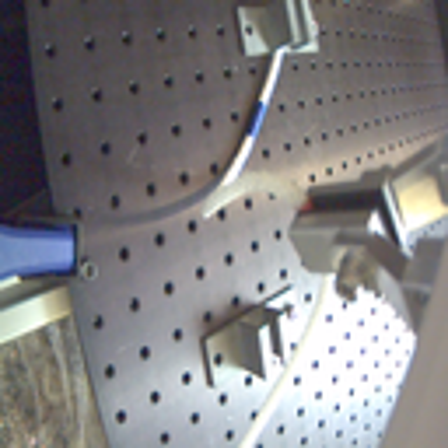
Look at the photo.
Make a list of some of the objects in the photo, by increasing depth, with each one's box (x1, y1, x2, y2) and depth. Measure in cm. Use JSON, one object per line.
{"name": "gray metal bracket", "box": [203, 287, 301, 385], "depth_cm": 24.4}
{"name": "gray metal bracket", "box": [238, 0, 318, 56], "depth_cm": 25.7}
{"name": "white cable", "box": [217, 46, 287, 189], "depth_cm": 26.1}

